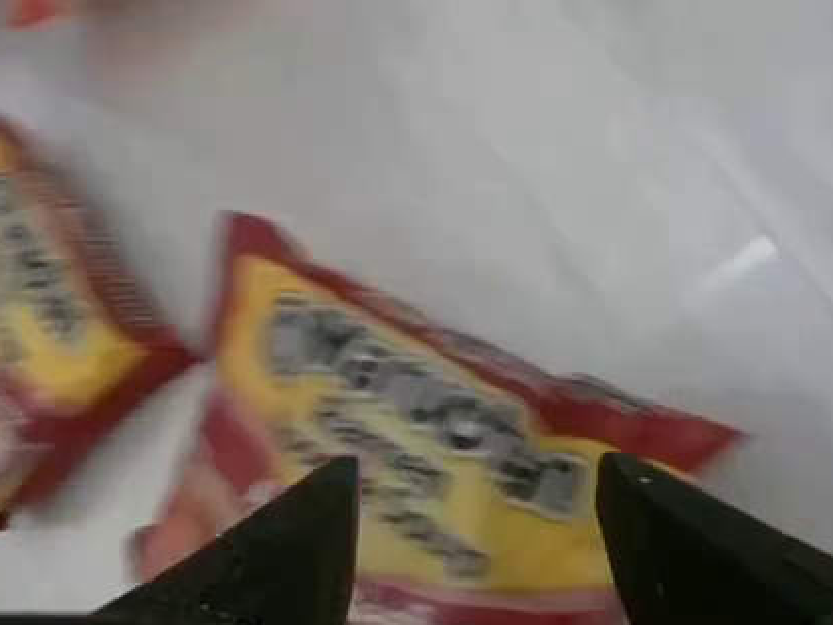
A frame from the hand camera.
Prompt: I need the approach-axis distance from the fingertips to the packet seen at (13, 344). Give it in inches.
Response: 4.5 inches

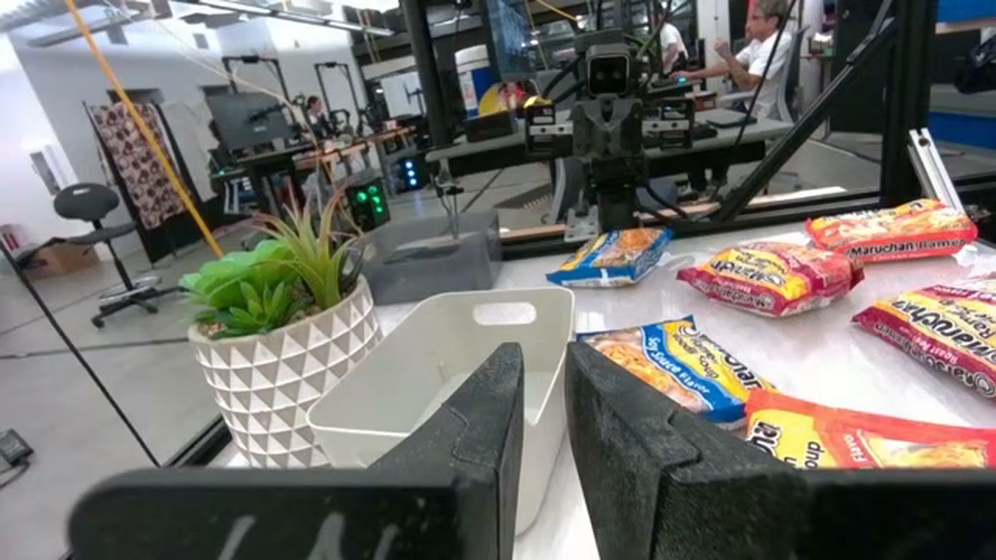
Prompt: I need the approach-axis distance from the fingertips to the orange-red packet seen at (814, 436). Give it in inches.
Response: 5.5 inches

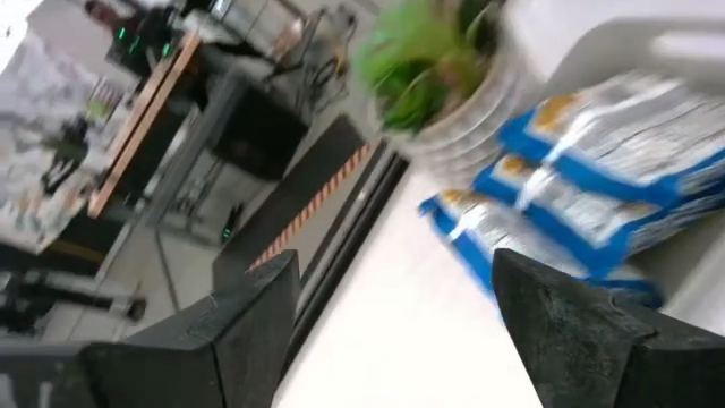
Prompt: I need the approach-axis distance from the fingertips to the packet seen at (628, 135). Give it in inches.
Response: 4.5 inches

